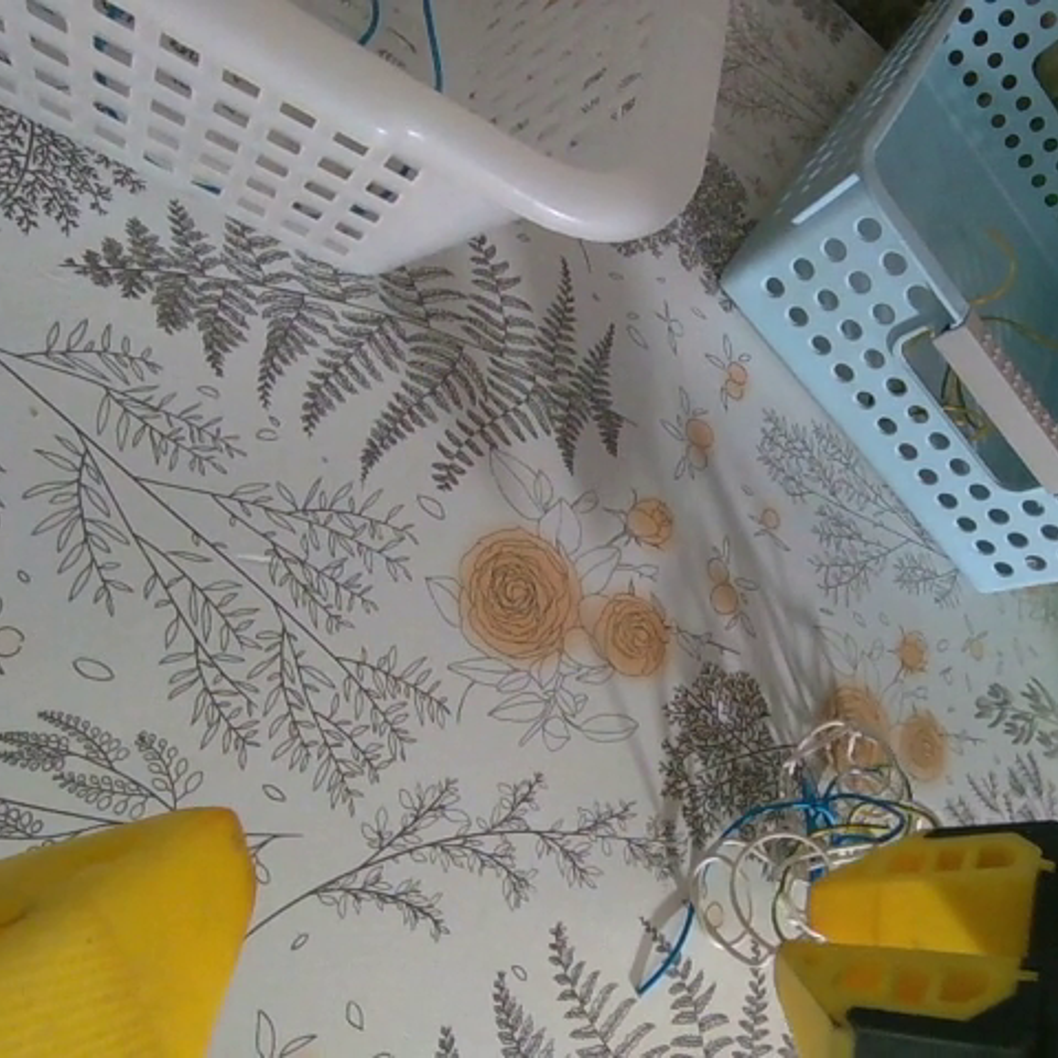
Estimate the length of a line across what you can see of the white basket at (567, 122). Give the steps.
Actual size ~ 14.9 cm
Edge pixels: (73, 136), (708, 136)
Size in pixels = 708 - 73 = 635 px
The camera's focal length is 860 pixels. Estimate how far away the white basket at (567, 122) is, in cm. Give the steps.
Depth = focal length * actual size / size in pixels = 860 * 14.9 / 635 = 20.2 cm
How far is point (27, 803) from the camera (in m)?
0.171
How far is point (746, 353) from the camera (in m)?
0.342
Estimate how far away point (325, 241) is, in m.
0.219
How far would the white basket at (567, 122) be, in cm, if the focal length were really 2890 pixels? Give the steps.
Depth = focal length * actual size / size in pixels = 2890 * 14.9 / 635 = 67.8 cm
